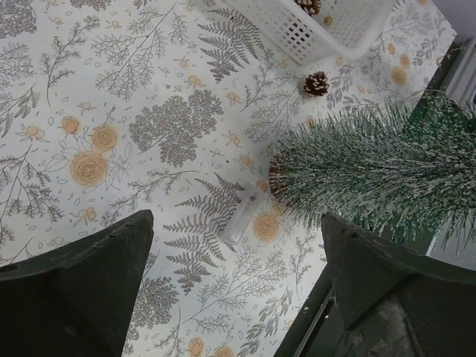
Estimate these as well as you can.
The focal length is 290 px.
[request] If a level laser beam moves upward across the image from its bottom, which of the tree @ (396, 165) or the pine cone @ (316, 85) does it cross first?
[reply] the tree
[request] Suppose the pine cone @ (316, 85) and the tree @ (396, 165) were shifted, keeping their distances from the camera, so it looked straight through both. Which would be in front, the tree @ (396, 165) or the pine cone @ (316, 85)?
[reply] the tree
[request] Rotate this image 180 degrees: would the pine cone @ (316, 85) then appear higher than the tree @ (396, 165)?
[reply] no
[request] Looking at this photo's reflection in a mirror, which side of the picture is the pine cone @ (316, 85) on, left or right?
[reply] left
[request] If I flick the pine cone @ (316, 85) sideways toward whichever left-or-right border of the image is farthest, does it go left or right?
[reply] left
